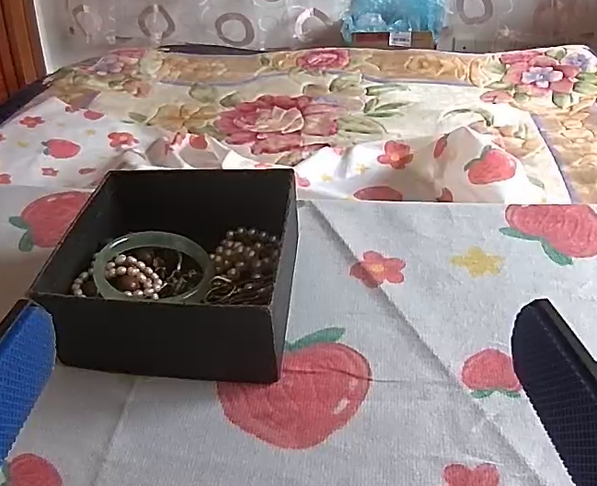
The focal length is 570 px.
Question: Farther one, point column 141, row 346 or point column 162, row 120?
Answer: Point column 162, row 120

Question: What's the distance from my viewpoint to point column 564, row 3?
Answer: 6.0 feet

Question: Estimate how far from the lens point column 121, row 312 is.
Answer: 0.9 feet

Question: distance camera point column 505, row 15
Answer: 6.3 feet

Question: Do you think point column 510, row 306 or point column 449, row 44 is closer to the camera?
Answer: Point column 510, row 306

